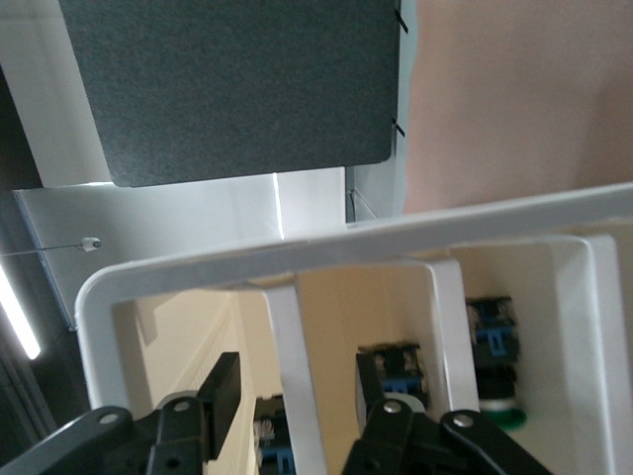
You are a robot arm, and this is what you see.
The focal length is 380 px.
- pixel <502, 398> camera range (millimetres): 227
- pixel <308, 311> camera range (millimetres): 209
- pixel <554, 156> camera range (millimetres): 304
